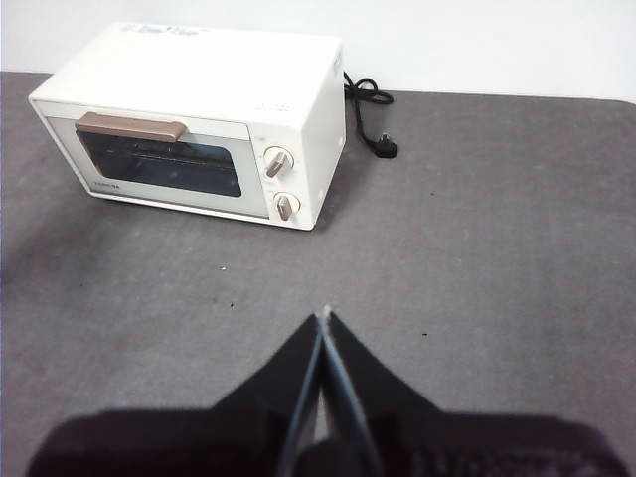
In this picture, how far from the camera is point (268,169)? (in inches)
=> approx. 20.9 in
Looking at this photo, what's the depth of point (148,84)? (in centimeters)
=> approx. 55.5 cm
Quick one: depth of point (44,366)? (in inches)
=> approx. 21.3 in
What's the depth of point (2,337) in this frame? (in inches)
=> approx. 22.4 in
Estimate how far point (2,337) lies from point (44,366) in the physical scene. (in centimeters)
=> approx. 8.2 cm
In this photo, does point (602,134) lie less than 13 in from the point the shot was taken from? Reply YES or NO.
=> NO
